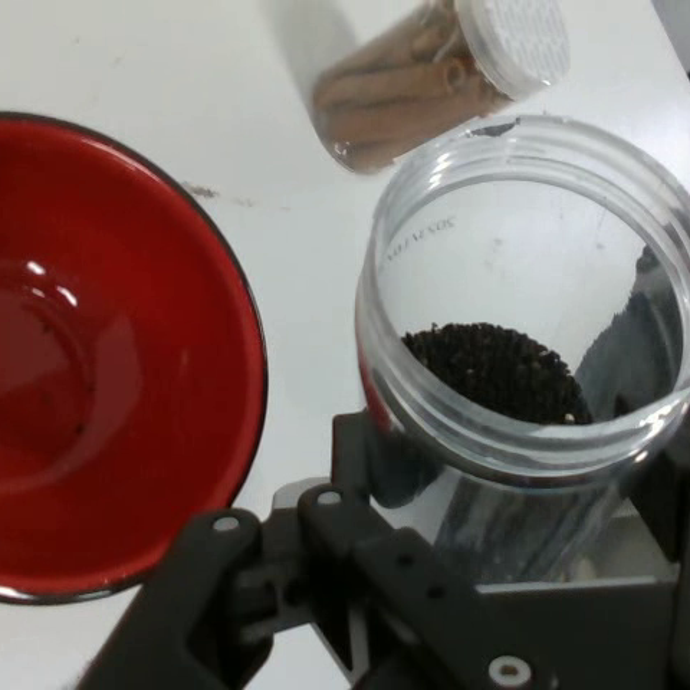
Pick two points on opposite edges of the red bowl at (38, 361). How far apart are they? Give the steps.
True size ≈ 15.2 cm
Edge pixels: (81, 128), (81, 601)
Apparent size = 601 - 128 = 473 px
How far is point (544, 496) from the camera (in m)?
0.16
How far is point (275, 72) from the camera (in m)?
0.45
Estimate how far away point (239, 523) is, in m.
0.14
